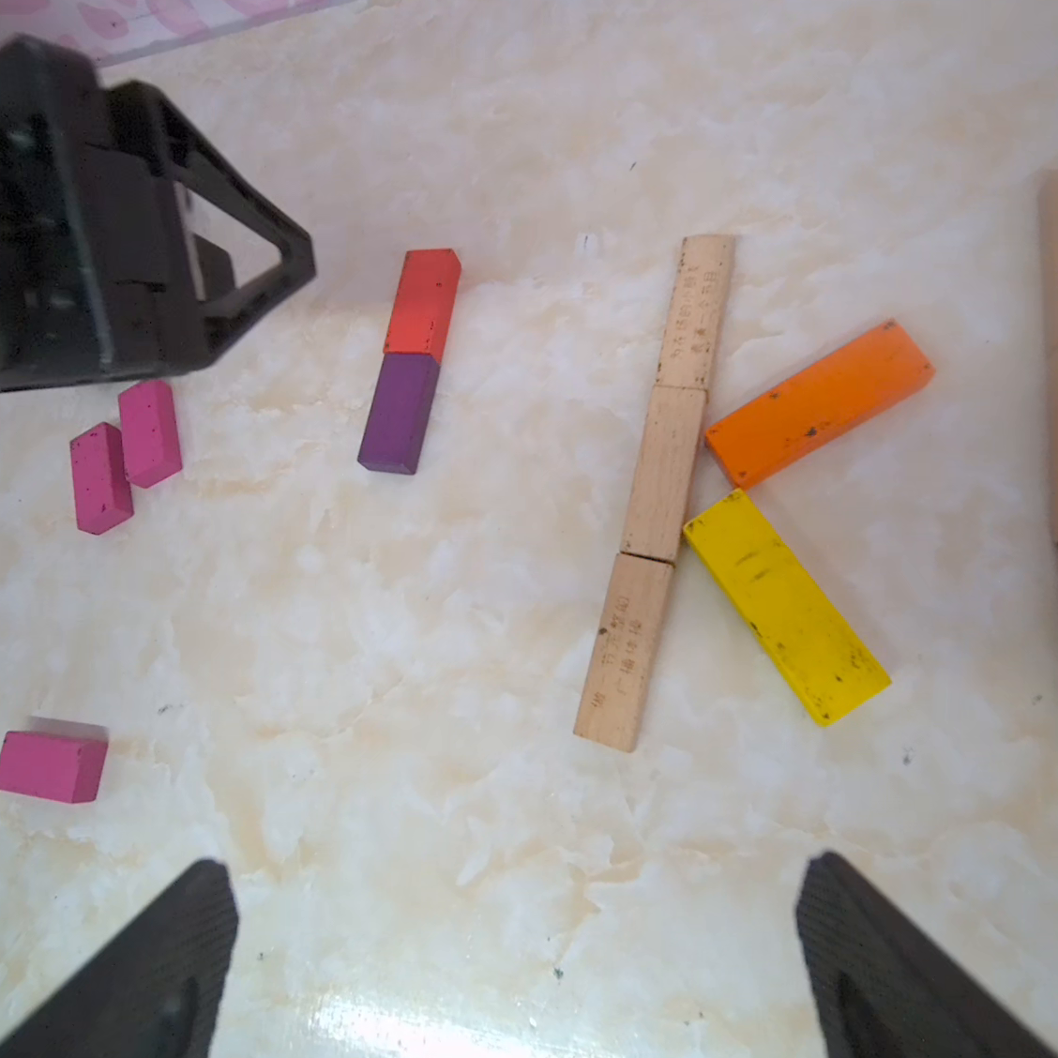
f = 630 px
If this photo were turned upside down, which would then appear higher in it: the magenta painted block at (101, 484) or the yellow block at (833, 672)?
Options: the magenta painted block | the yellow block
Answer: the yellow block
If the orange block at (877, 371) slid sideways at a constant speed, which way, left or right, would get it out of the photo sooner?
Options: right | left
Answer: right
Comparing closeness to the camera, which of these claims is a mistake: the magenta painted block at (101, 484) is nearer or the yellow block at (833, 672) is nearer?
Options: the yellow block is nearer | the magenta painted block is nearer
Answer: the magenta painted block is nearer
